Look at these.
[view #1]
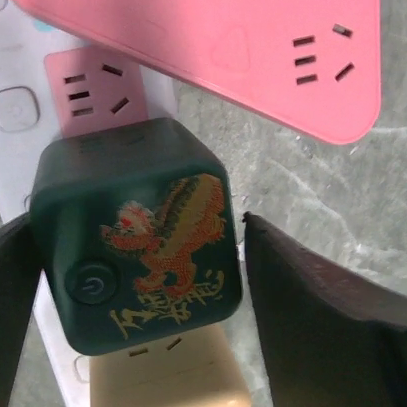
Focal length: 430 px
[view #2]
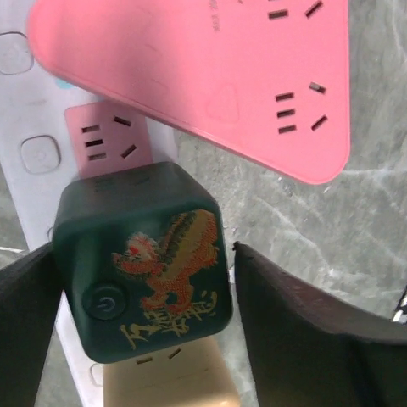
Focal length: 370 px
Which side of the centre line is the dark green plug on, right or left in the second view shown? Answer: left
